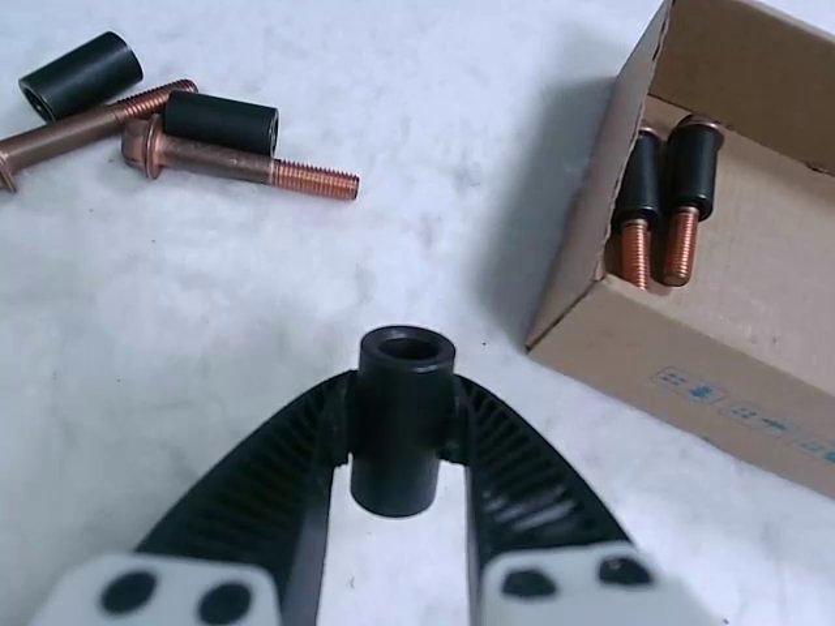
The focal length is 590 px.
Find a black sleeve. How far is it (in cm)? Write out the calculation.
Location: (402, 419)
Endpoints: (394, 516), (410, 326)
Apparent size = sqrt((410 - 394)^2 + (516 - 326)^2) = 191 px
Real size: about 4.1 cm
Distance = focal length * real size / apparent size = 590 * 4.1 / 191 = 12.7 cm
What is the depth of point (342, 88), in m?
0.232
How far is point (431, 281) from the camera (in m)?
0.198
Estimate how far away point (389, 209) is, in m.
0.209
